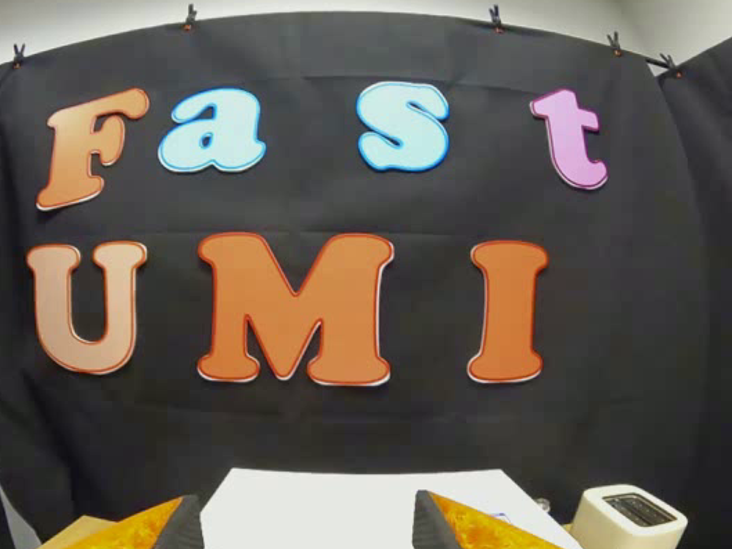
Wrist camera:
From the camera, how far is the spot at (33, 20) in mm? -> Around 878 mm.
Is the spot at (199, 444) more than 480 mm from where the picture was taken? Return a boolean. -> true
How much is the distance from the spot at (447, 177) to the spot at (516, 239) in mm? -> My estimate is 195 mm.
